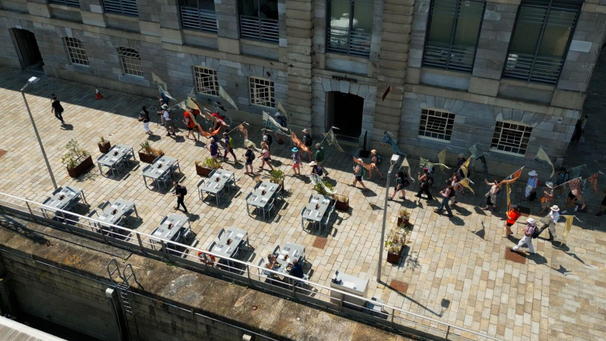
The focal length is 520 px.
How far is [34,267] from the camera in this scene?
20307mm

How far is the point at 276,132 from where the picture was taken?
25818mm

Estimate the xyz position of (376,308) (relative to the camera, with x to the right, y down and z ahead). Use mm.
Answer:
(2529, 4736, 17907)

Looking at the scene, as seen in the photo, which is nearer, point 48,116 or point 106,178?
point 106,178

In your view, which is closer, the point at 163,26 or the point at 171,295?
the point at 171,295

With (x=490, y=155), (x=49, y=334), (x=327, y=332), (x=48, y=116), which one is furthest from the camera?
(x=48, y=116)

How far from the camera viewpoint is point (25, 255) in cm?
1999

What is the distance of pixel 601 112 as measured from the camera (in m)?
30.0

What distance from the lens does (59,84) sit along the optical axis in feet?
108

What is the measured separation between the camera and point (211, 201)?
937 inches

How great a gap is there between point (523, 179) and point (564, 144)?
248 centimetres

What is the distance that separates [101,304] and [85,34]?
1752 centimetres

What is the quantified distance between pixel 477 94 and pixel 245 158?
11.1 metres

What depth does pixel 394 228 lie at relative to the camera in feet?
73.1

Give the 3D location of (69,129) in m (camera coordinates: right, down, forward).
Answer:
(-12.86, -2.28, 29.01)

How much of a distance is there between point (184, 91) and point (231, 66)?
12.5 ft

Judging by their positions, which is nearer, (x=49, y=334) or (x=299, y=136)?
(x=49, y=334)

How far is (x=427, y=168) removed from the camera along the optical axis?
2331cm

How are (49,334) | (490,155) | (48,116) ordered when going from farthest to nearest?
(48,116) → (490,155) → (49,334)

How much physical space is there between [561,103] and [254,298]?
15.2m

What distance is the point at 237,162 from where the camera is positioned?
26419 mm

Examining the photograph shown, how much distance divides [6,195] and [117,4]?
13.4m

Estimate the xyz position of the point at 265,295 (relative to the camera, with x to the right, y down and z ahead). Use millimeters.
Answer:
(-1305, 4318, 17978)
